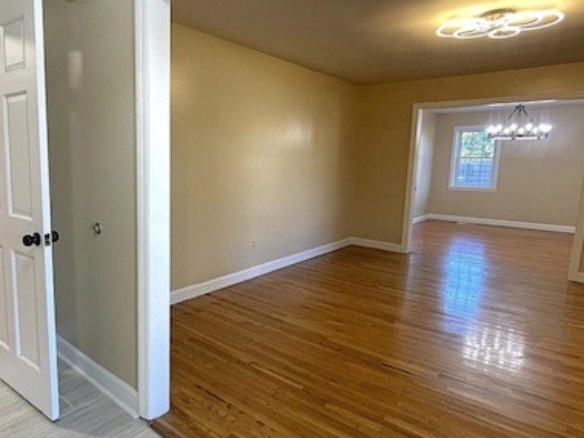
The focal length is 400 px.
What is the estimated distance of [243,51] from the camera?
399cm

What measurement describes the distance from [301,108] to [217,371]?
3491 mm

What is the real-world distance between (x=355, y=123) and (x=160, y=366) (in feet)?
17.1

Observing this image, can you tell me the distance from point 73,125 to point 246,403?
1893 mm

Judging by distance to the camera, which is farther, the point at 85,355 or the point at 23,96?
the point at 85,355

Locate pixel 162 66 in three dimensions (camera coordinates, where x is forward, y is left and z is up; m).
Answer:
(1.74, 0.61, 0.70)

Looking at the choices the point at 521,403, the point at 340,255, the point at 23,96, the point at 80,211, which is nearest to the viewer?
the point at 23,96

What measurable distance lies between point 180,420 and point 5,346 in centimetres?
111

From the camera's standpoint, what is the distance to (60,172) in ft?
7.38

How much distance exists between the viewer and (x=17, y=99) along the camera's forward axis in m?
1.70

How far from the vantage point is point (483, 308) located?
412 centimetres

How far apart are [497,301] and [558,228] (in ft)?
17.1

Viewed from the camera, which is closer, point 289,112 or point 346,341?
point 346,341

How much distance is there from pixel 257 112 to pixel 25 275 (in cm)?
300

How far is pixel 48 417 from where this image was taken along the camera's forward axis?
1.85 meters

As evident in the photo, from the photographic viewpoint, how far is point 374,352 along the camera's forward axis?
3022 millimetres

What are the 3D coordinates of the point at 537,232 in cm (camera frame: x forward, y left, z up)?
(843, -440, -25)

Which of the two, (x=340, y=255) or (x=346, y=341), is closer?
(x=346, y=341)

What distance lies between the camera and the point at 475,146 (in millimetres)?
9255

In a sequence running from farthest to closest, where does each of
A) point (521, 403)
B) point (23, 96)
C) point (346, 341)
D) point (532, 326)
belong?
point (532, 326) → point (346, 341) → point (521, 403) → point (23, 96)

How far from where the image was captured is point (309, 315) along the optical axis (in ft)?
11.9

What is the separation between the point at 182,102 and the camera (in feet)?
11.1

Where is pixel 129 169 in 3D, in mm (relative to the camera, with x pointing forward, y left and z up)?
(1842, 813, 243)
